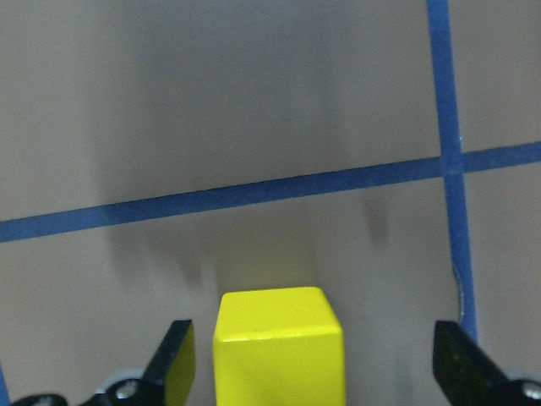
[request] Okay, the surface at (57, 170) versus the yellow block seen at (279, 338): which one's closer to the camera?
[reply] yellow block seen at (279, 338)
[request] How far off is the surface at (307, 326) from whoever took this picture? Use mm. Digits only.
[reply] 155
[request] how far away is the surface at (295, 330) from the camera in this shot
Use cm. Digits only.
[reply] 15.3
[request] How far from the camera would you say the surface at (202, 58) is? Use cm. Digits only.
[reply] 18.7
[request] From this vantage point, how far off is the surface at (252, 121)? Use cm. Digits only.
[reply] 19.2
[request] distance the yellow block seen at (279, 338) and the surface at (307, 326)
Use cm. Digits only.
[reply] 1.2
